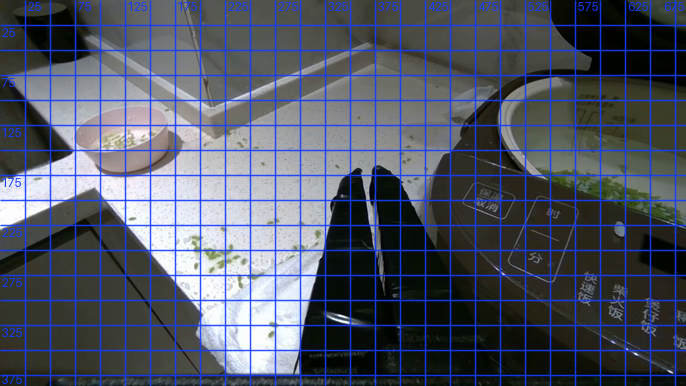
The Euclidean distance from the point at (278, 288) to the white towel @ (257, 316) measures 3.4 cm.
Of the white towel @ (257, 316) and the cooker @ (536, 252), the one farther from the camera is the white towel.
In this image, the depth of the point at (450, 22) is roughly 63.9 cm.
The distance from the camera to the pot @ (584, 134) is 37.8 cm.
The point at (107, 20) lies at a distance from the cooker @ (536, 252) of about 79.8 cm.
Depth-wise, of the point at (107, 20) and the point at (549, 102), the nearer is the point at (549, 102).
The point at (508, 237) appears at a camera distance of 15.8 cm.
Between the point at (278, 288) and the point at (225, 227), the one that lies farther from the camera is the point at (225, 227).
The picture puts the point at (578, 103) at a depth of 35.5 cm.
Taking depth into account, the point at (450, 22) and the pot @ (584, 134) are 36.9 cm apart.
